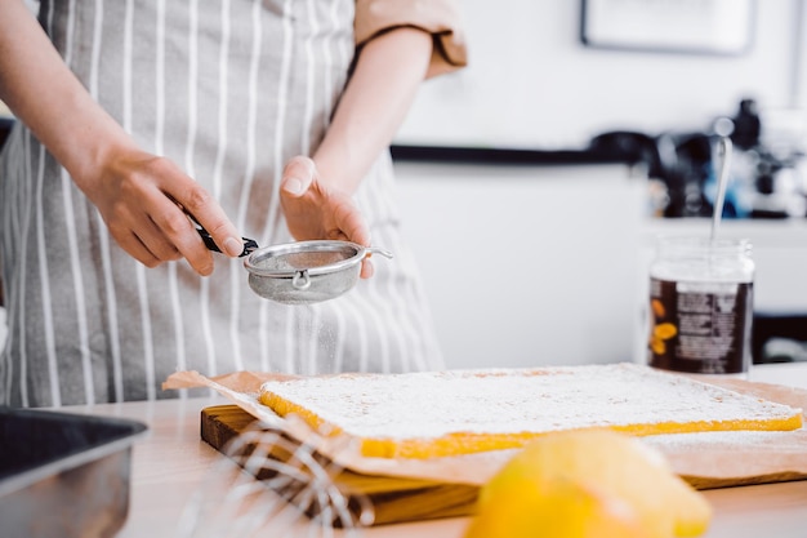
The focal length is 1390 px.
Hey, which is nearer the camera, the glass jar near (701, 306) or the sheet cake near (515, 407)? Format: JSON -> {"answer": "sheet cake"}
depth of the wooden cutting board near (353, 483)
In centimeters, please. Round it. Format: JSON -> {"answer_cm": 76}
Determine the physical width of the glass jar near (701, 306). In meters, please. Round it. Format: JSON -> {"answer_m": 0.08}
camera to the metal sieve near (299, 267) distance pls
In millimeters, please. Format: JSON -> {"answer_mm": 969}
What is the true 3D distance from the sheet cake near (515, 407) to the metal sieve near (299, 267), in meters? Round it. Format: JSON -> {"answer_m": 0.19}
